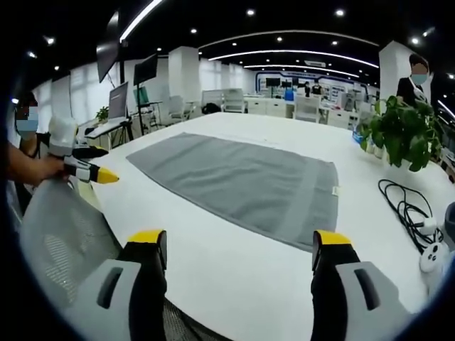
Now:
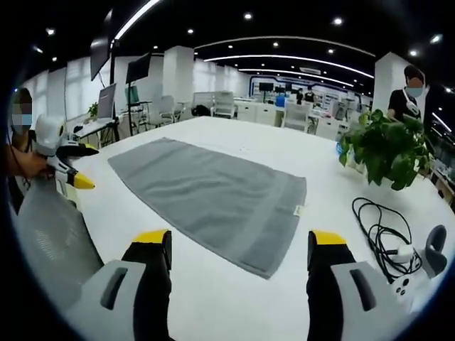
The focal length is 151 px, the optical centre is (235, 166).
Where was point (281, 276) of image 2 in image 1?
hidden
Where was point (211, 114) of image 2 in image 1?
[222, 111]
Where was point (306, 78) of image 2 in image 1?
[312, 71]
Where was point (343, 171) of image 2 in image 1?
[364, 156]
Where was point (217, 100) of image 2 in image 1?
[226, 98]
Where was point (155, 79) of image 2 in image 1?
[161, 80]
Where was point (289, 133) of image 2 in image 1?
[306, 124]
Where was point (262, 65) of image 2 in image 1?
[267, 60]
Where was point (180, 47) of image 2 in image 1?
[184, 47]
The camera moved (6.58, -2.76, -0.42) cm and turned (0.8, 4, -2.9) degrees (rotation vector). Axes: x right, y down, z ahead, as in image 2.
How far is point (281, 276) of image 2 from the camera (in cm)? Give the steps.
In image 1: hidden, so can't triangulate
Depth ≈ 17.8 cm
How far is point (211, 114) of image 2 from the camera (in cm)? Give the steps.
In image 1: (222, 111)
Lens distortion: small
Without the rotation = (222, 111) rotated by (-0.8, -4, 2.9) degrees = (214, 112)
Disparity in x = 214 - 211 = 3 px, too small to triangulate
Depth ≈ 272.0 cm
